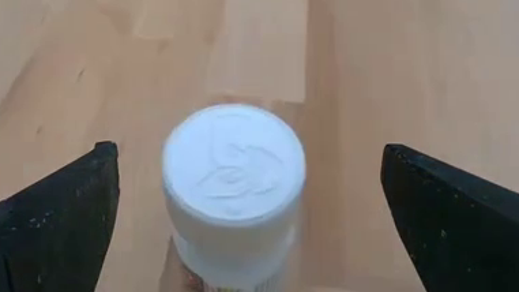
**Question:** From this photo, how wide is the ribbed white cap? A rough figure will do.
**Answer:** ~3 cm

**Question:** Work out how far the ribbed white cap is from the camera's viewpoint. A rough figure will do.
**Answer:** ~10 cm

